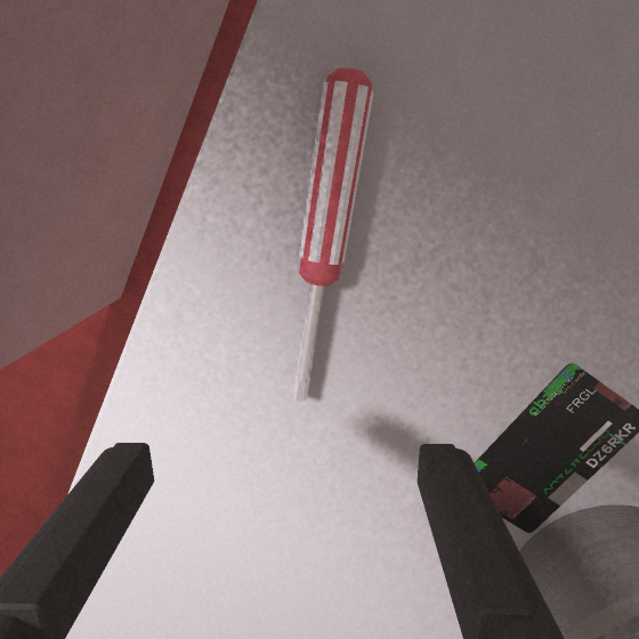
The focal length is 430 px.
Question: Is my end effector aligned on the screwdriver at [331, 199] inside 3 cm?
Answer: no

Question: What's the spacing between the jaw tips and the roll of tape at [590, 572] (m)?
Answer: 0.183 m

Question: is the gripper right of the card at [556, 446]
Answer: no

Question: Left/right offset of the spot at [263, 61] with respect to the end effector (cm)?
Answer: left 1.5 cm

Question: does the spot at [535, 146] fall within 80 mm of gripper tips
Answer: no

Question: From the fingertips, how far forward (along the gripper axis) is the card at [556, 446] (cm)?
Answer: 9.8 cm

